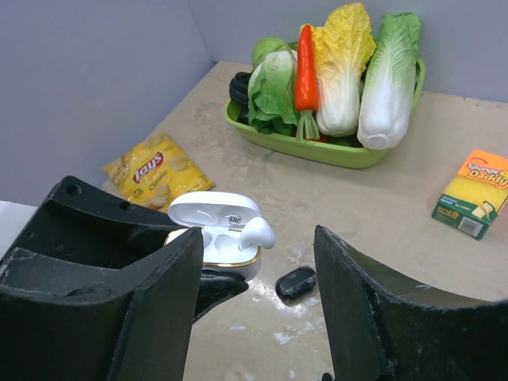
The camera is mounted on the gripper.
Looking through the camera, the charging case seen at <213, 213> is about 17.3 cm away.
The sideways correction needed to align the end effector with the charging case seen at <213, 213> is 2.5 cm to the left.
